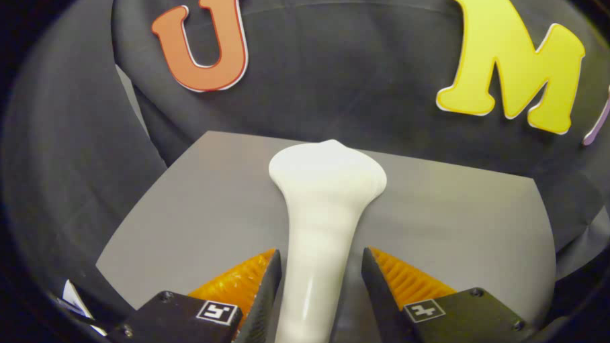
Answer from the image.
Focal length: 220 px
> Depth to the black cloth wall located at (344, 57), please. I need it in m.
0.306 metres.
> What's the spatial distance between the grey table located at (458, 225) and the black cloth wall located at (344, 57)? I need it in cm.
32.2 centimetres.
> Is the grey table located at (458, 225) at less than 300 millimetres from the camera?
Yes.
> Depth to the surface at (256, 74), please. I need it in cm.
37.0 centimetres.
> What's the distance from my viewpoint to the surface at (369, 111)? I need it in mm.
378 millimetres.
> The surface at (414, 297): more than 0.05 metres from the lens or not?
Yes.
